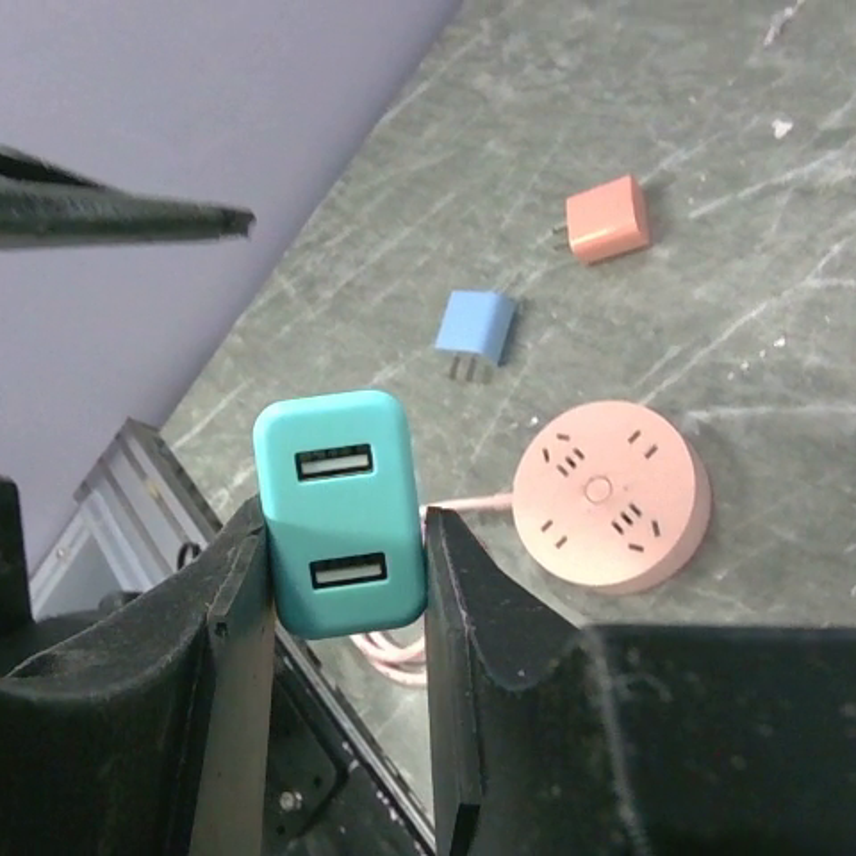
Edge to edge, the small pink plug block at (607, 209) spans 4.7 centimeters.
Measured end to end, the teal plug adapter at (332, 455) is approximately 3.9 centimeters.
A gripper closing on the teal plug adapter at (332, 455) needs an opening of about 2.5 centimeters.
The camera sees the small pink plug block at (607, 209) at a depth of 46.7 centimeters.
